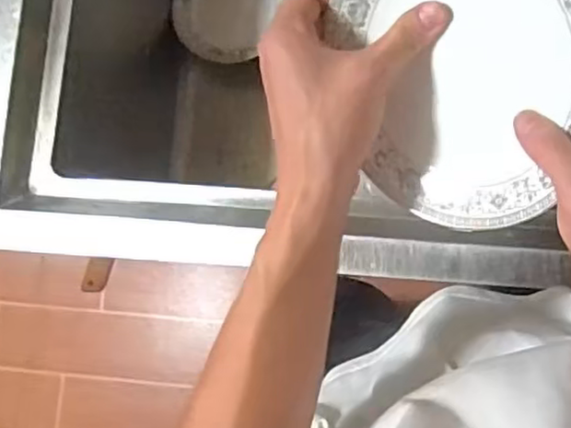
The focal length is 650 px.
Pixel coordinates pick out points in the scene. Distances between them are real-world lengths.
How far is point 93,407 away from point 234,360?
1.31 metres

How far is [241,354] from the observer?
0.38 m

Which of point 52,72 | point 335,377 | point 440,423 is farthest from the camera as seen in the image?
point 52,72

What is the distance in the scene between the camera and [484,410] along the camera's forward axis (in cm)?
35.3

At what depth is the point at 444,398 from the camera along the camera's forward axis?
389mm

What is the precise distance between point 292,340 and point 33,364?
1.34m

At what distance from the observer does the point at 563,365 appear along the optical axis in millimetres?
335

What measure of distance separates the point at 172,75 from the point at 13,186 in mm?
316

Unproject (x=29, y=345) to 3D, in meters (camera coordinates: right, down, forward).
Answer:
(-0.542, 0.293, 1.585)

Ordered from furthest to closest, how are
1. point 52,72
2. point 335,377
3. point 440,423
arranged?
point 52,72
point 335,377
point 440,423

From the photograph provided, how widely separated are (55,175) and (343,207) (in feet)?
1.65

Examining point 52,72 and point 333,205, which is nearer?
point 333,205

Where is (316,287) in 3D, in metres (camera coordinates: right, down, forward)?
(0.020, 0.043, 0.382)

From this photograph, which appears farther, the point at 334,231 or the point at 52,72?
the point at 52,72

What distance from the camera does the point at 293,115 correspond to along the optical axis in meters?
0.36

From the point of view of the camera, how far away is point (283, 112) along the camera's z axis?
1.182ft

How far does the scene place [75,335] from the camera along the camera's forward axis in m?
1.55

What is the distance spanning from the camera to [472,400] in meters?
0.37

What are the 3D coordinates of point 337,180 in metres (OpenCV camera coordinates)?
(0.030, -0.018, 0.355)

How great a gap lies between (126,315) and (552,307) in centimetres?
120.2

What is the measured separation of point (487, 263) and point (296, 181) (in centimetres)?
33.4

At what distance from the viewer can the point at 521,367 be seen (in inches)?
14.17

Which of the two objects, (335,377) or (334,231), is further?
(335,377)
